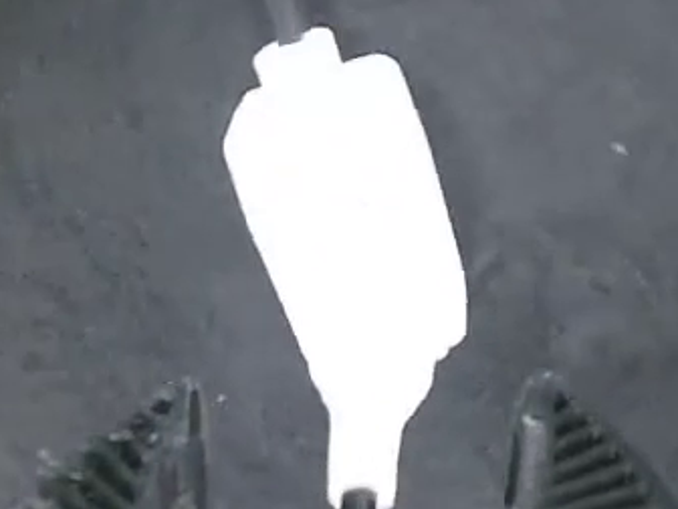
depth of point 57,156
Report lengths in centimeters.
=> Roughly 16.6 cm from the viewpoint.
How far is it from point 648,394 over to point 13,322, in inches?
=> It comes to 5.1 in.
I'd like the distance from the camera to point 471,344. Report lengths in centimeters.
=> I'd say 18.4 cm.
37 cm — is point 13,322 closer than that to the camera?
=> Yes
